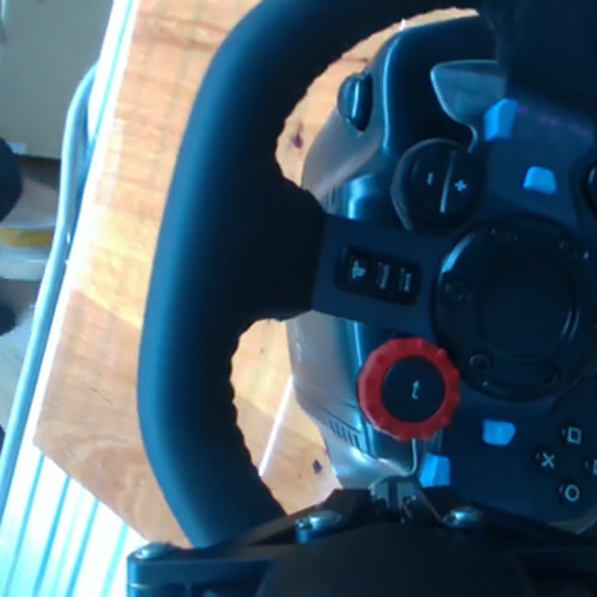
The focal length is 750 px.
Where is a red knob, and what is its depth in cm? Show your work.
Pixel: (410, 375)
Endpoints: (386, 433), (430, 345)
Apparent size = √((430 - 386)² + (433 - 345)²) = 98 px
True size ≈ 3.3 cm
Distance from the camera = focal length × true size / apparent size = 750 × 3.3 / 98 = 25.3 cm
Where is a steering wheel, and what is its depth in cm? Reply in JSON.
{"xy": [252, 242], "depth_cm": 22.3}
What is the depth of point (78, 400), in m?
0.653
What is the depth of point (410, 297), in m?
0.255
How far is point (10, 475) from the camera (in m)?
0.708
